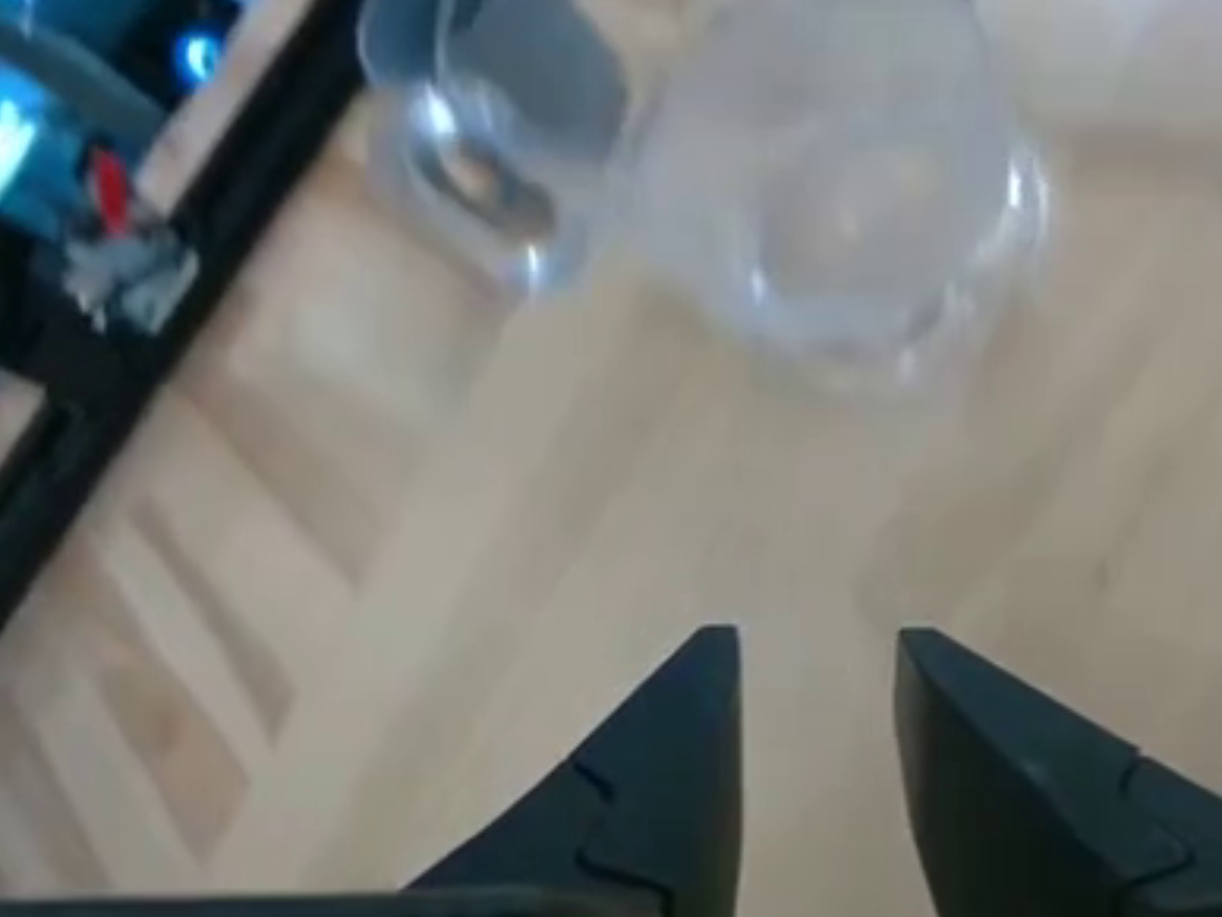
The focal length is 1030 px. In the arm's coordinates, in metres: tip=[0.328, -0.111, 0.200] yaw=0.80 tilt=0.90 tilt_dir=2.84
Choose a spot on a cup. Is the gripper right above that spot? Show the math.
Cup: at (839, 174)
Going straight down, the gripper lands at: (1015, 756)
Error right in the image ≈ -0.023 m
Error up in the image ≈ 0.120 m
Image right, in the arm's axes = (cos(yaw), sin(yaw)) = (cos(0.80), sin(0.80)) = (0.697, 0.717)
Image up, in the arm's axes = (-sin(yaw), cos(yaw)) = (-0.717, 0.697)
Move = error right · image right + error up · image up = -0.023 · (0.697, 0.717) + 0.120 · (-0.717, 0.697) = (-0.102, 0.067) m
Goal = tip + move = (0.328, -0.111) + (-0.102, 0.067) = (0.226, -0.044) m
Distance to move = √((-0.102)² + 0.067²) = 0.122 m
Lined up (within 0.02 m)? 0.122 ≥ 0.02, so no
